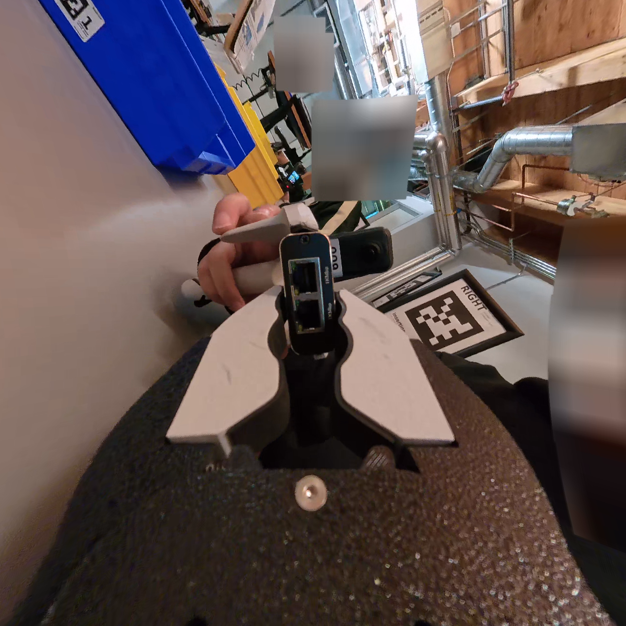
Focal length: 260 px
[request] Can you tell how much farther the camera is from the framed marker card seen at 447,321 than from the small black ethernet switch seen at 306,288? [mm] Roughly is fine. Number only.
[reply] 631
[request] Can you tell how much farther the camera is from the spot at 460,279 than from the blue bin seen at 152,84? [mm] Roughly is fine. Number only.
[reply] 515
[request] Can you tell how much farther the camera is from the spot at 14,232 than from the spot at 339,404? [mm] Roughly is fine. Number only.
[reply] 67
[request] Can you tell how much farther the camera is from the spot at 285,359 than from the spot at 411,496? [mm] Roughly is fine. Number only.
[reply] 371
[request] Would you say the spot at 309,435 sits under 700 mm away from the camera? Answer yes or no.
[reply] Yes
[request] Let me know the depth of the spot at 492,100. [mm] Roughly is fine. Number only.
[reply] 2499
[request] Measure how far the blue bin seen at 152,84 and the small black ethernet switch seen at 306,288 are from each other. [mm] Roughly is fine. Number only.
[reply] 318
